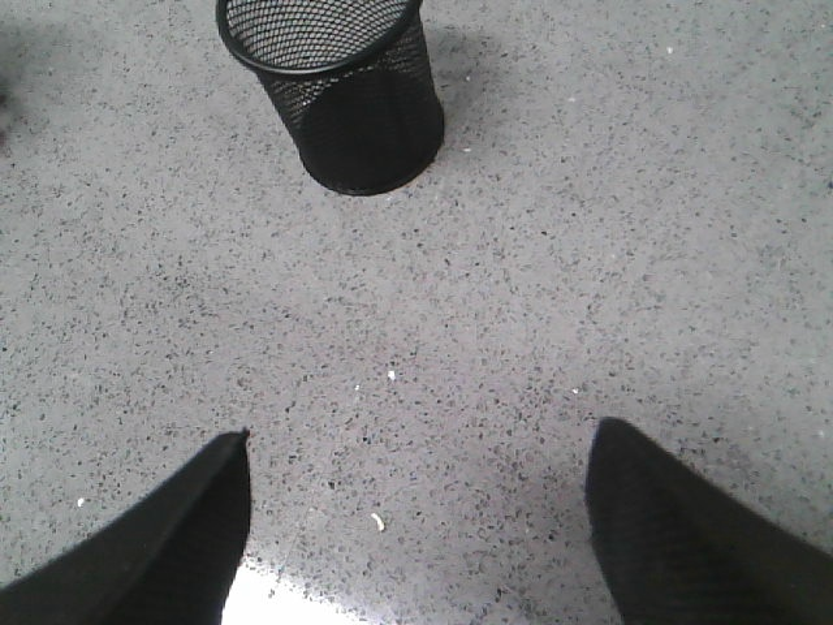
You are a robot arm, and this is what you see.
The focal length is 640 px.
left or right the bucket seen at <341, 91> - Left.
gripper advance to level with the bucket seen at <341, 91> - 18.0 centimetres.
